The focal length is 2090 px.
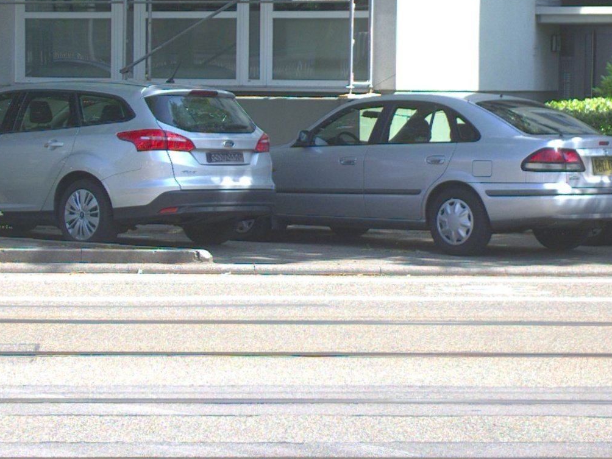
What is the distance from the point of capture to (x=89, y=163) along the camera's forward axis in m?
18.1

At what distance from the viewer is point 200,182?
58.0 feet

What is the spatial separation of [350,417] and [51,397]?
1451 millimetres

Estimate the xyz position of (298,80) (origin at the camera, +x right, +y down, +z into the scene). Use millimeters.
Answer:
(-99, -1915, 27080)

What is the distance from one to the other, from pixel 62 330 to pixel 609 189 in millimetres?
6814

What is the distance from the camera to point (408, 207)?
18700 mm

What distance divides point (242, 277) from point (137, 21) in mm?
11755

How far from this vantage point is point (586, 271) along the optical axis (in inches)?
695

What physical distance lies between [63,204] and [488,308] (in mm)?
5459

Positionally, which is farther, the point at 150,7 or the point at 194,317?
the point at 150,7

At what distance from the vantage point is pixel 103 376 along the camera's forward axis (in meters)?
10.7

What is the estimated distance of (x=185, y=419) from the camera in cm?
938

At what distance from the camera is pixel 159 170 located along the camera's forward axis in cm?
1768

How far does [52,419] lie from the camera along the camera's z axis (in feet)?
30.6

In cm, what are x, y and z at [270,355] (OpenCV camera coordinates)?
(-20, 69, 1158)

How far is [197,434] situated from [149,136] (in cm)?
894

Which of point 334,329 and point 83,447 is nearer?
point 83,447

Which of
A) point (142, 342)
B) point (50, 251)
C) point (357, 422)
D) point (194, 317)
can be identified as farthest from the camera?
point (50, 251)

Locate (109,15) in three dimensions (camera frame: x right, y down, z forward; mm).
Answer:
(-2848, -3071, 30084)

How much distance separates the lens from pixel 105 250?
57.5ft

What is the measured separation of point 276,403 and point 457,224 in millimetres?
8659

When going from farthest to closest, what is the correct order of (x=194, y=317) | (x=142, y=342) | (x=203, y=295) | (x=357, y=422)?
(x=203, y=295), (x=194, y=317), (x=142, y=342), (x=357, y=422)
